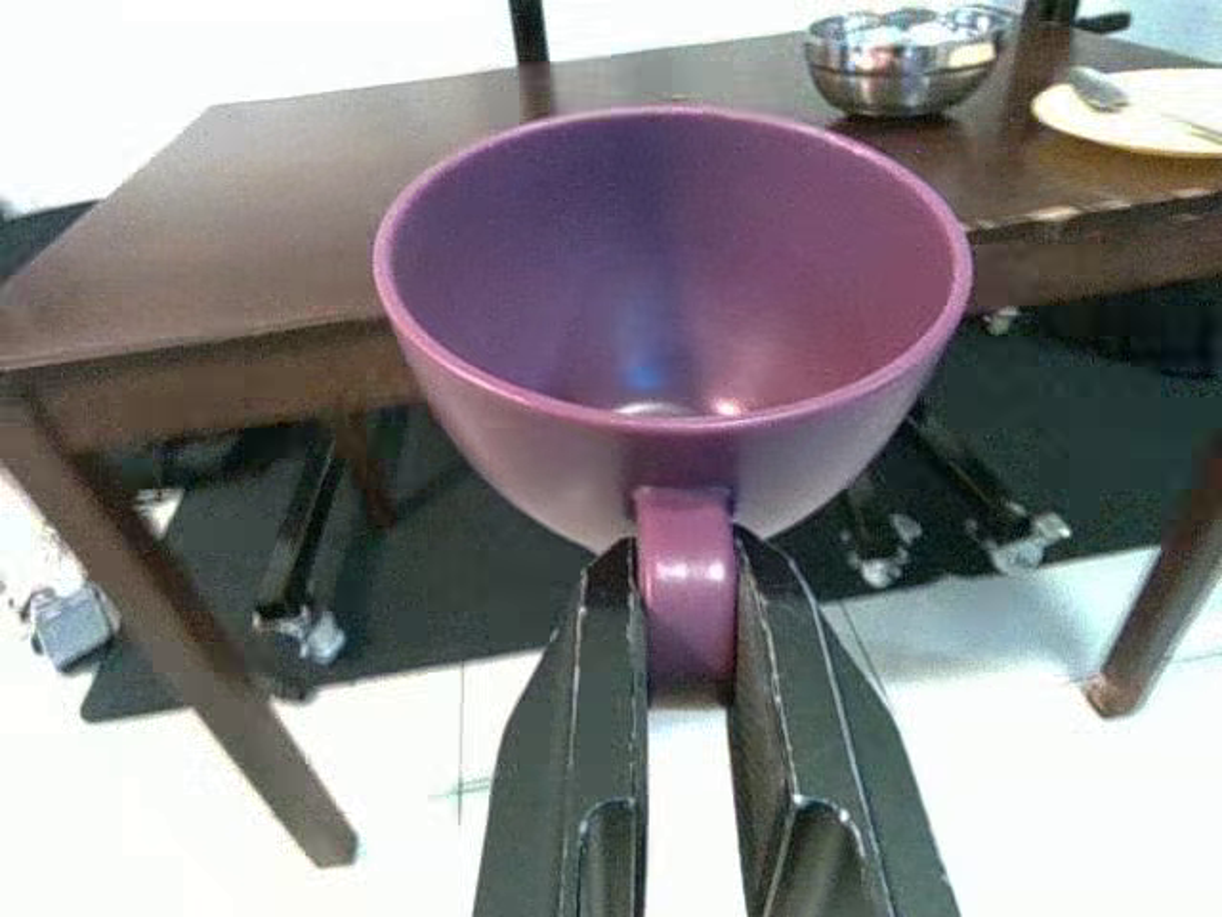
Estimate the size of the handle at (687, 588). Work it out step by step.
Actual span ≈ 2.4 cm
Opposite edges: (684, 490), (690, 683)
Span in pixels = √((690 − 684)² + (683 − 490)²) = 193 px
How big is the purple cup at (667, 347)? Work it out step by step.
Actual span ≈ 8.5 cm
Opposite edges: (418, 180), (853, 473)
Span in pixels = √((853 − 418)² + (473 − 180)²) = 524 px
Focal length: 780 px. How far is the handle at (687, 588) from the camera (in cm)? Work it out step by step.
Depth = focal length × actual span / span in pixels = 780 × 2.4 / 193 = 9.7 cm
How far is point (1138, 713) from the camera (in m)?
0.89
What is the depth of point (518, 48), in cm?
111.1
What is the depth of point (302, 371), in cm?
45.7
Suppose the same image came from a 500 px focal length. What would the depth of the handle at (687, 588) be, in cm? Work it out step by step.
Depth = focal length × actual span / span in pixels = 500 × 2.4 / 193 = 6.2 cm
